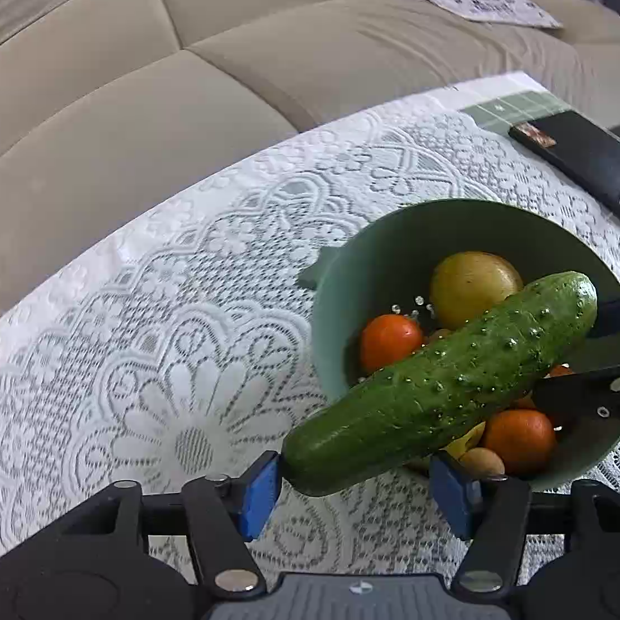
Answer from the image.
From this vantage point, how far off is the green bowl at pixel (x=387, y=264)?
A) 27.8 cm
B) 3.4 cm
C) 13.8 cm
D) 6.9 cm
A
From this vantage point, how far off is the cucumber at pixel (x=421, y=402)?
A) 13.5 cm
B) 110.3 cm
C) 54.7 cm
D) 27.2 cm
A
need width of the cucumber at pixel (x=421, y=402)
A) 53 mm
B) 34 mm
B
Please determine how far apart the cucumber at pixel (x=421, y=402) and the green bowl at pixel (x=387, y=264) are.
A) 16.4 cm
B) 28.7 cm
A
